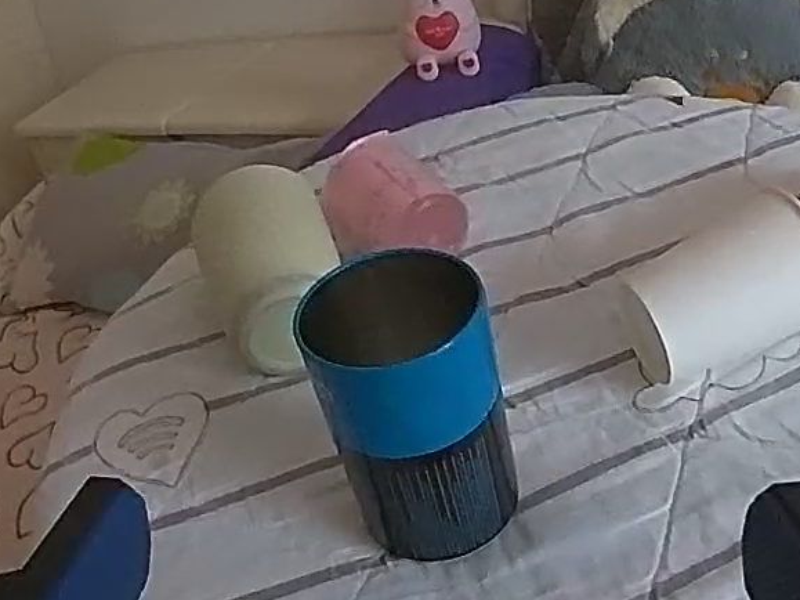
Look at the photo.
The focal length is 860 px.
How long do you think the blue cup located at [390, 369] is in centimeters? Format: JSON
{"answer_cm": 11.8}
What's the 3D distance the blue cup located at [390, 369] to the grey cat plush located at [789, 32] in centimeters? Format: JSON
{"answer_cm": 88.3}
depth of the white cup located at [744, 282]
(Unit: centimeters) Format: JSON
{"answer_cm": 35.3}
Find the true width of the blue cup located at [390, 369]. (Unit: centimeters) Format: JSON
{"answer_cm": 6.2}
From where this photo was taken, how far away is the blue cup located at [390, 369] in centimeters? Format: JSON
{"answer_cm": 26.7}
